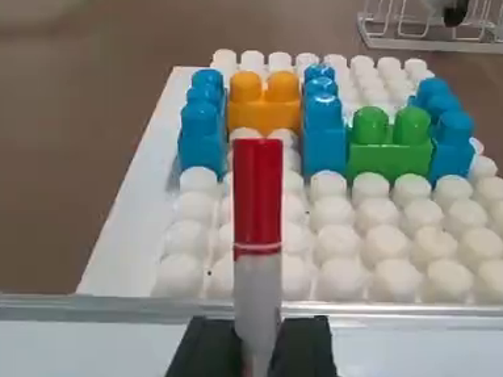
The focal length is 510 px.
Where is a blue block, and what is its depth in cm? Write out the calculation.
Pixel: (323, 125)
Opposite edges: (325, 93), (325, 168)
Size in the image = 168 − 93 = 75 px
Actual size ≈ 5.5 cm
Distance = focal length × actual size ÷ size in the image = 510 × 5.5 ÷ 75 = 37.4 cm
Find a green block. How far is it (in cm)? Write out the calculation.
Pixel: (397, 151)
Opposite edges: (348, 144), (432, 144)
Size in the image = 432 − 348 = 84 px
Actual size ≈ 6.3 cm
Distance = focal length × actual size ÷ size in the image = 510 × 6.3 ÷ 84 = 38.2 cm
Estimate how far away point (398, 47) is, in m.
0.742
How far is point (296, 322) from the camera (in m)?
0.139
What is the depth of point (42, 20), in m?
0.747
